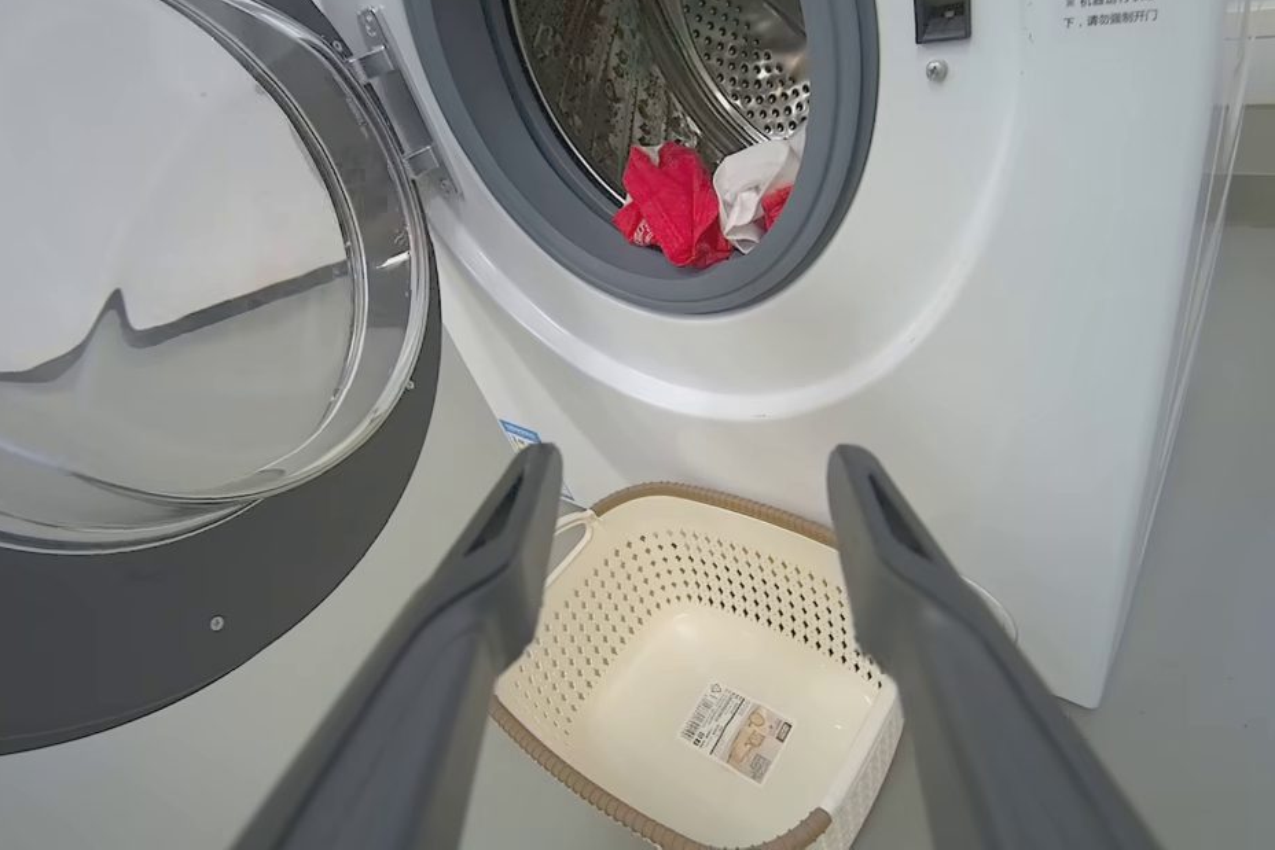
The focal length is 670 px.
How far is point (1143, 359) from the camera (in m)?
0.291
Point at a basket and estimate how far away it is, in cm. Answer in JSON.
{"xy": [694, 696], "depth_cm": 58.0}
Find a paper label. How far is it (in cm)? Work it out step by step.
Pixel: (737, 731)
Edges: (693, 707), (778, 755)
Apparent span = sqrt((778 - 693)^2 + (755 - 707)^2) = 98 px
Actual span: about 7.9 cm
Distance = focal length * actual span / apparent span = 670 * 7.9 / 98 = 54.0 cm
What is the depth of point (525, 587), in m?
0.087
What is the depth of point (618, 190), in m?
0.576
